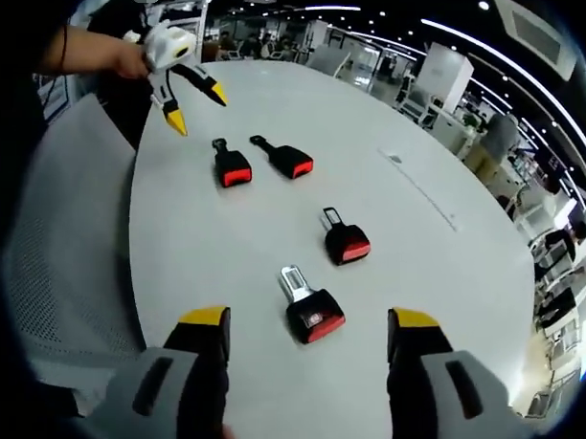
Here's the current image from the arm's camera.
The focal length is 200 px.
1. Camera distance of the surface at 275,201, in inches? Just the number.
11.9
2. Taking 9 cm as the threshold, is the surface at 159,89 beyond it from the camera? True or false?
True
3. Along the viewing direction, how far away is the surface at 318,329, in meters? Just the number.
0.171
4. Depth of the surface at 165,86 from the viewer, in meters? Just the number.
0.219
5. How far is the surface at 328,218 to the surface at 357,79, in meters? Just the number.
5.814
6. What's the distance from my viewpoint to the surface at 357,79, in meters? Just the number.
4.354
